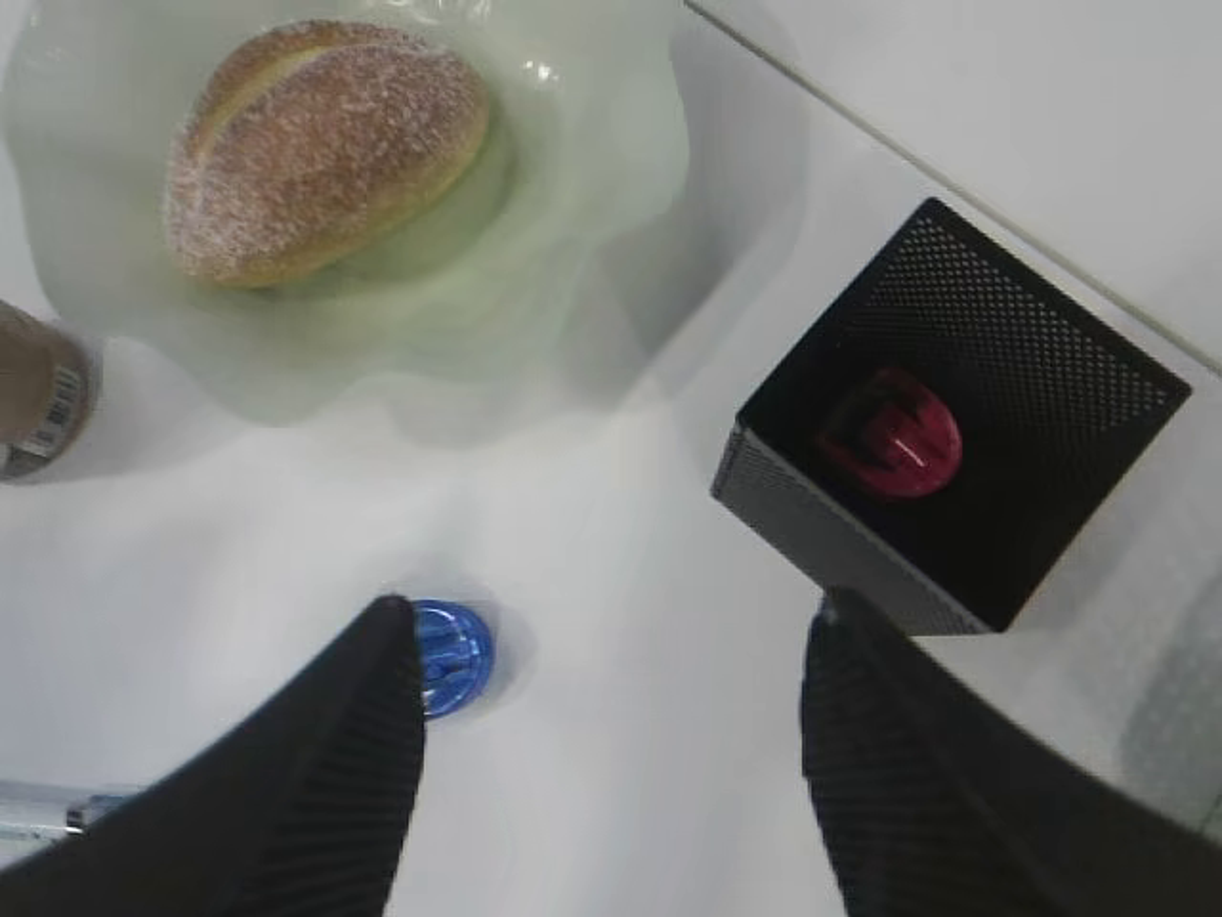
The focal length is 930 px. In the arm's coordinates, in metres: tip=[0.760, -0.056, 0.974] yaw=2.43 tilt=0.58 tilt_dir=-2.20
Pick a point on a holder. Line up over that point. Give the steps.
Holder: at (1047, 363)
Spot straight below the gripper: (629, 586)
Gap right in the image ≈ 0.105 m
Gap up in the image ≈ 0.055 m
Image right, in the arm's axes = (cos(yaw), sin(yaw)) = (cos(2.43), sin(2.43)) = (-0.757, 0.653)
Image up, in the arm's axes = (-sin(yaw), cos(yaw)) = (-0.653, -0.757)
Move = gap right × image right + gap up × image up = 0.105 × (-0.757, 0.653) + 0.055 × (-0.653, -0.757) = (-0.115, 0.027) m
Goal = tip + move = (0.760, -0.056) + (-0.115, 0.027) = (0.645, -0.029) m
Distance to move = √((-0.115)² + 0.027²) = 0.118 m
Lined up already (within 0.02 m)? 0.118 ≥ 0.02, so no
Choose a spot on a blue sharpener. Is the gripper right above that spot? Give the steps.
Blue sharpener: at (453, 656)
Spot straight below the gripper: (629, 586)
Gap right in the image ≈ -0.054 m
Gap up in the image ≈ -0.020 m
Image right, in the arm's axes = (cos(yaw), sin(yaw)) = (cos(2.43), sin(2.43)) = (-0.757, 0.653)
Image up, in the arm's axes = (-sin(yaw), cos(yaw)) = (-0.653, -0.757)
Move = gap right × image right + gap up × image up = -0.054 × (-0.757, 0.653) + (-0.020) × (-0.653, -0.757) = (0.054, -0.020) m
Goal = tip + move = (0.760, -0.056) + (0.054, -0.020) = (0.814, -0.076) m
Distance to move = √(0.054² + (-0.020)²) = 0.058 m
Lined up (within 0.02 m)? 0.058 ≥ 0.02, so no
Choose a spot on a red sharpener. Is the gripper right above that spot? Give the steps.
Red sharpener: at (892, 430)
Spot straight below the gripper: (629, 586)
Gap right in the image ≈ 0.083 m
Gap up in the image ≈ 0.048 m
Image right, in the arm's axes = (cos(yaw), sin(yaw)) = (cos(2.43), sin(2.43)) = (-0.757, 0.653)
Image up, in the arm's axes = (-sin(yaw), cos(yaw)) = (-0.653, -0.757)
Move = gap right × image right + gap up × image up = 0.083 × (-0.757, 0.653) + 0.048 × (-0.653, -0.757) = (-0.094, 0.018) m
Goal = tip + move = (0.760, -0.056) + (-0.094, 0.018) = (0.666, -0.038) m
Distance to move = √((-0.094)² + 0.018²) = 0.096 m
Lined up (within 0.02 m)? 0.096 ≥ 0.02, so no
